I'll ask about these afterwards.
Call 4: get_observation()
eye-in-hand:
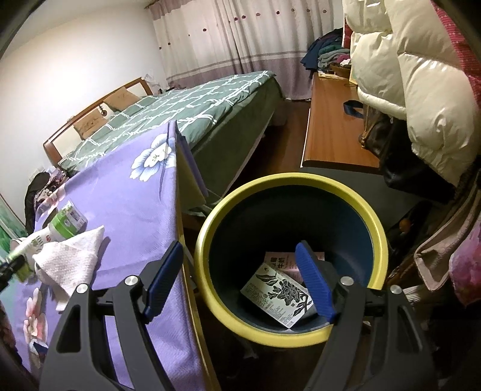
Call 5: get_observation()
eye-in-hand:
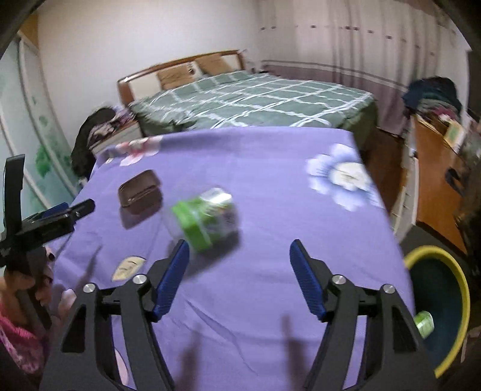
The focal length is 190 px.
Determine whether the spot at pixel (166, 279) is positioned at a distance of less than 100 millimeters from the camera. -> yes
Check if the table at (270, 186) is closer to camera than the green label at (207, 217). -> no
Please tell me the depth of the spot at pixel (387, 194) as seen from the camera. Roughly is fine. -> 1190 millimeters
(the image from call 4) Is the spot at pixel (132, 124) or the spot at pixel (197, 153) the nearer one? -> the spot at pixel (197, 153)
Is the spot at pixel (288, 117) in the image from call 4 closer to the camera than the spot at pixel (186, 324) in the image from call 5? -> no
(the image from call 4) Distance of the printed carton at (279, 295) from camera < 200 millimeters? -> no
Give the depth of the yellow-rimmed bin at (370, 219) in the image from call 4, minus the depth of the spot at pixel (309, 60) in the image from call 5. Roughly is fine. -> -1993 millimeters
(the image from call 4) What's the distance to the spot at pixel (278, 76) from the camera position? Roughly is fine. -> 2254 millimeters
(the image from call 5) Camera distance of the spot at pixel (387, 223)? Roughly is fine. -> 172 millimeters
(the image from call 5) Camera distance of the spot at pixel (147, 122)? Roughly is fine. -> 1478 millimeters
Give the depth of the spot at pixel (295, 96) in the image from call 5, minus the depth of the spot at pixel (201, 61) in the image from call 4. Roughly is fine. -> -1243 millimeters
